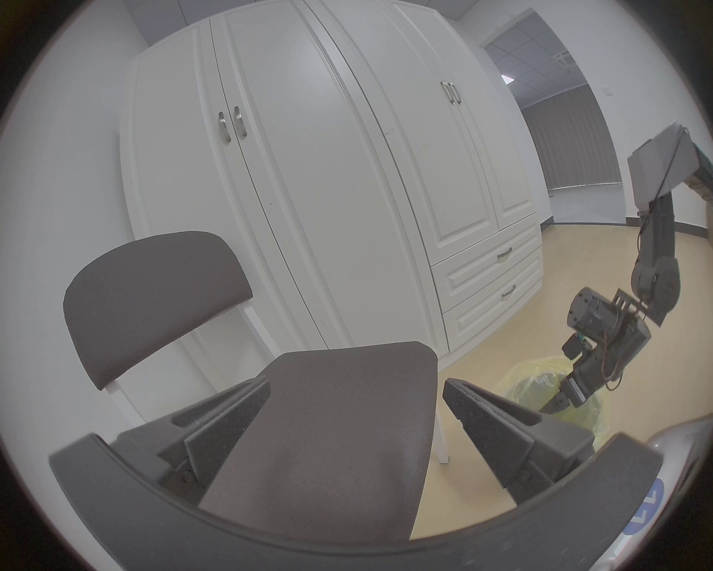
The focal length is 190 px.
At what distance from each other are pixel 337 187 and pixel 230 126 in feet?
1.165

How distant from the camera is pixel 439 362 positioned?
708 millimetres

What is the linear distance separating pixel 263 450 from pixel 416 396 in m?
0.208

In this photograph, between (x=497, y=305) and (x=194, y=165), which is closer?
(x=194, y=165)

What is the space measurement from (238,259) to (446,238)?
24.95 inches

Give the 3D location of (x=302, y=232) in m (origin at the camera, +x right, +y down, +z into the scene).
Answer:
(-0.139, -0.140, 0.484)

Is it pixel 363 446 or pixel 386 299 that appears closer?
pixel 363 446

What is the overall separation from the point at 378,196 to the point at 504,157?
695 mm

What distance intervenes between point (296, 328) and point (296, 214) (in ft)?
1.020

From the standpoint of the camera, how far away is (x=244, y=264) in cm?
45.5

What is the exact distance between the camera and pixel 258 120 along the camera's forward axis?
38.9cm

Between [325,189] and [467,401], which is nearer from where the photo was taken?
[467,401]

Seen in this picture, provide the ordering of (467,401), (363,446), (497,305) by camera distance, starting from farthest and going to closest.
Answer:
(497,305) > (363,446) > (467,401)

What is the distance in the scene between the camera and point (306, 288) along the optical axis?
513 mm

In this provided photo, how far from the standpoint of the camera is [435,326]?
2.148ft

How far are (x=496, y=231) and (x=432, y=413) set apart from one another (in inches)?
30.62

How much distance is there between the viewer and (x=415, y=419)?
0.177 metres

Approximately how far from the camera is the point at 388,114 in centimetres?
47.5

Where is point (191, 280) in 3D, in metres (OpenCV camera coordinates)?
(-0.327, -0.011, 0.311)

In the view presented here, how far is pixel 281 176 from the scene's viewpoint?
0.441m

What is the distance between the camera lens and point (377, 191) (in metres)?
0.515

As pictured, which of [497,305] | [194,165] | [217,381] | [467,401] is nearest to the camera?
[467,401]

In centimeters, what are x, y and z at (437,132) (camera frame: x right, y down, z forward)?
(28.2, -53.2, 52.6)
